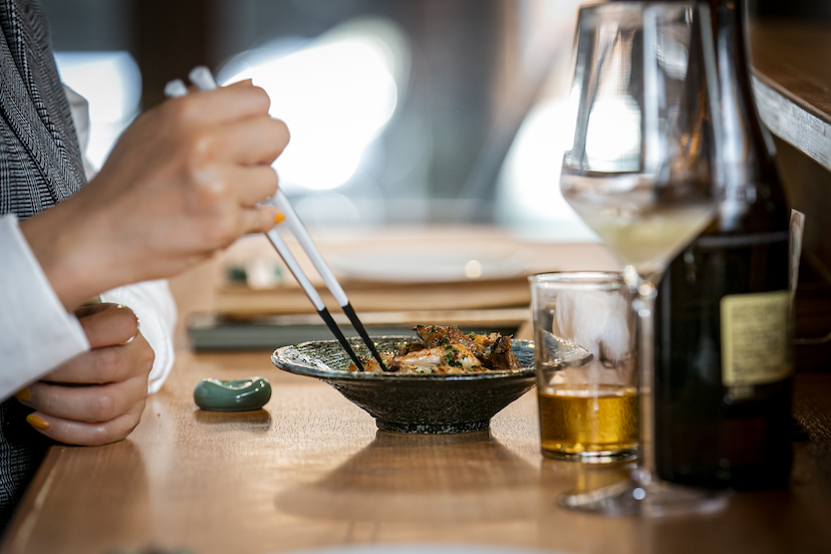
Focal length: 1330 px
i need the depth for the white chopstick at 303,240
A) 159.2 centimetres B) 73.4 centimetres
B) 73.4 centimetres
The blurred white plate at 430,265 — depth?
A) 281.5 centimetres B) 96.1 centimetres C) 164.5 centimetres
C) 164.5 centimetres
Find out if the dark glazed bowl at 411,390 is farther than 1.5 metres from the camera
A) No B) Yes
A) No
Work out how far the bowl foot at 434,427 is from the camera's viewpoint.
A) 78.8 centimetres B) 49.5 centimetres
A) 78.8 centimetres
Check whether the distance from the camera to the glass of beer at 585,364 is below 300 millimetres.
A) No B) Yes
A) No
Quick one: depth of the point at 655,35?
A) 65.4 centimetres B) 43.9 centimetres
A) 65.4 centimetres
